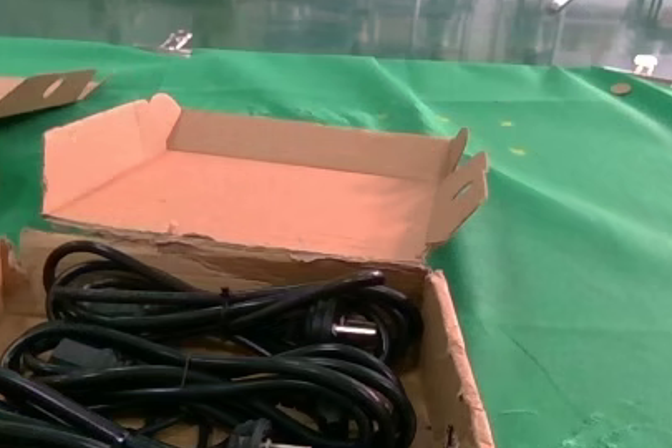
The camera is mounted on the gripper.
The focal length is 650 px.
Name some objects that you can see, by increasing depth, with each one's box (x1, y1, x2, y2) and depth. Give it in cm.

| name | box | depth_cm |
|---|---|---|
| black power cable | [43, 241, 423, 367] | 35.3 |
| metal clamp | [156, 30, 192, 56] | 76.3 |

